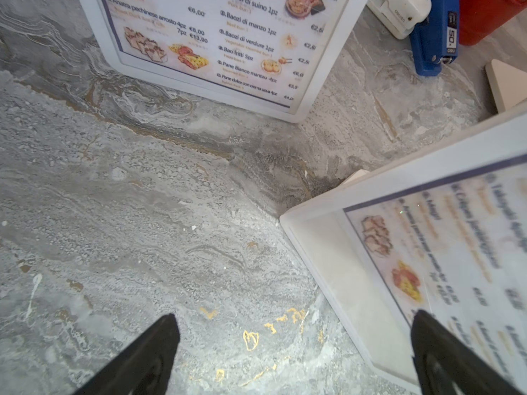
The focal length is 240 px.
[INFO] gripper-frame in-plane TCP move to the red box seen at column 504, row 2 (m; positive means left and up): -0.223, 0.137
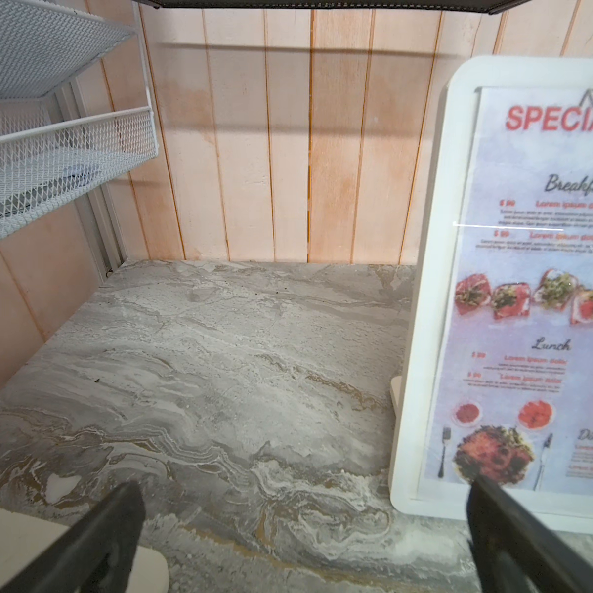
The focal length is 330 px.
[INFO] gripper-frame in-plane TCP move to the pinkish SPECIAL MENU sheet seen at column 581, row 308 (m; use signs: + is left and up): -0.127, 0.018
